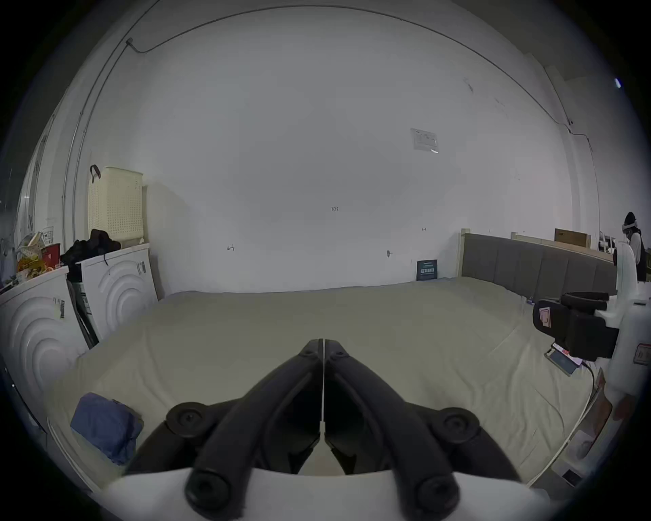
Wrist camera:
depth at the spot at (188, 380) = 36 centimetres
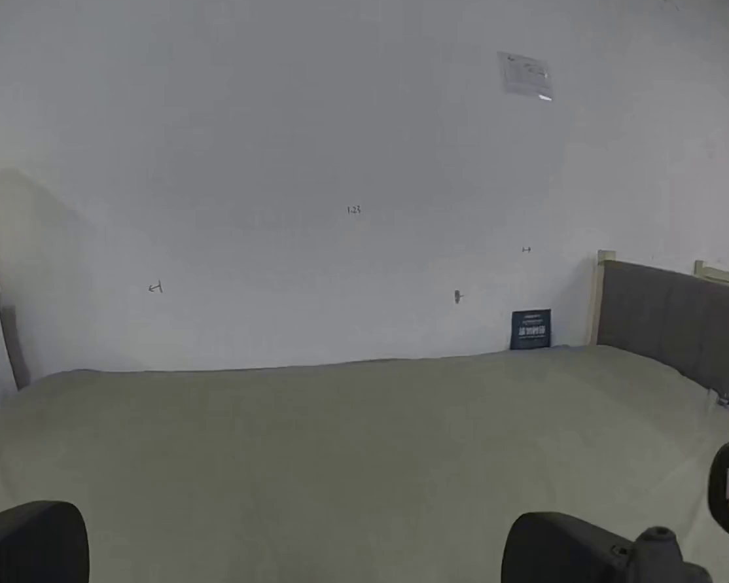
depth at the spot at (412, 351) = 122 centimetres
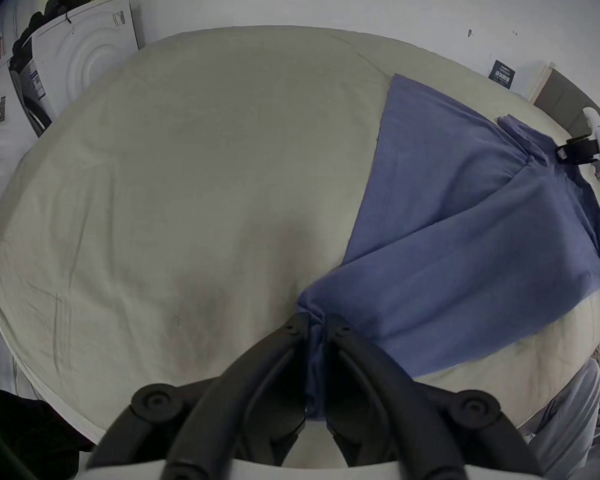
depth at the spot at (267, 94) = 22 centimetres
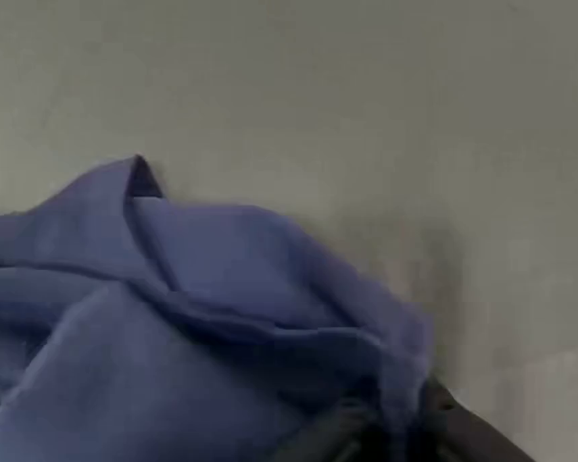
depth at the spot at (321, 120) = 18 centimetres
